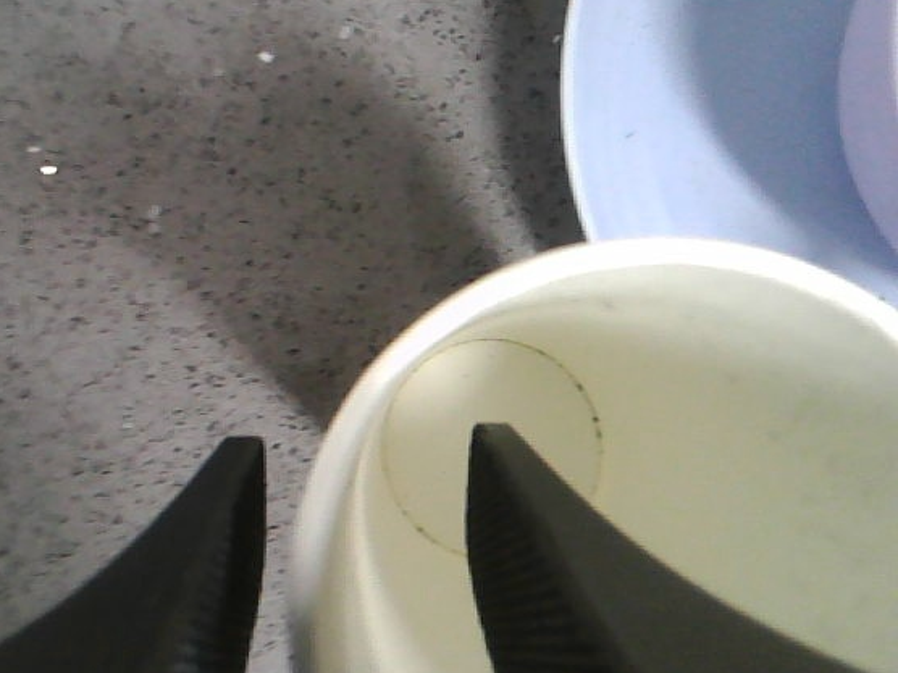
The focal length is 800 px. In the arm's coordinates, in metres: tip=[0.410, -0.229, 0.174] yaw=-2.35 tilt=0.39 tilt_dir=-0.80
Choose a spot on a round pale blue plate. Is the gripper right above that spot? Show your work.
Round pale blue plate: at (706, 34)
Going straight down, the gripper lands at: (364, 480)
Error right in the image ≈ 0.091 m
Error up in the image ≈ 0.096 m
Image right, in the arm's axes = (cos(yaw), sin(yaw)) = (cos(-2.35), sin(-2.35)) = (-0.703, -0.711)
Image up, in the arm's axes = (-sin(yaw), cos(yaw)) = (0.711, -0.703)
Move = error right × image right + error up × image up = 0.091 × (-0.703, -0.711) + 0.096 × (0.711, -0.703) = (0.004, -0.132) m
Goal = tip + move = (0.410, -0.229) + (0.004, -0.132) = (0.414, -0.361) m
Distance to move = √(0.004² + (-0.132)²) = 0.132 m
Lined up (within 0.02 m)? 0.132 ≥ 0.02, so no
